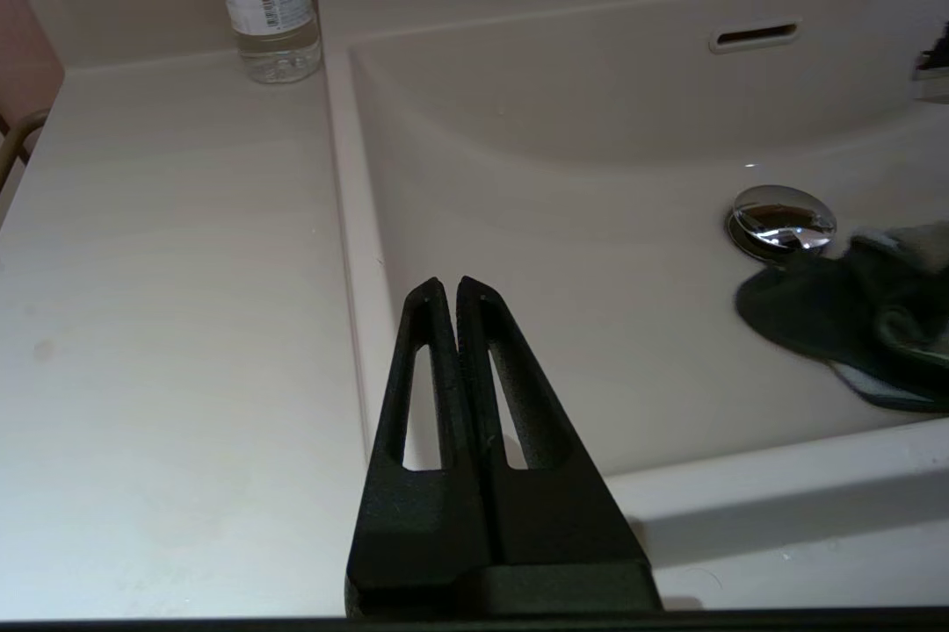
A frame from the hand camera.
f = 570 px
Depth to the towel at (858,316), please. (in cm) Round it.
34 cm.

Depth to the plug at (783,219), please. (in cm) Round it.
41 cm.

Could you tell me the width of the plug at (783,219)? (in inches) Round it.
3 in.

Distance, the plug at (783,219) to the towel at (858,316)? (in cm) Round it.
10 cm.

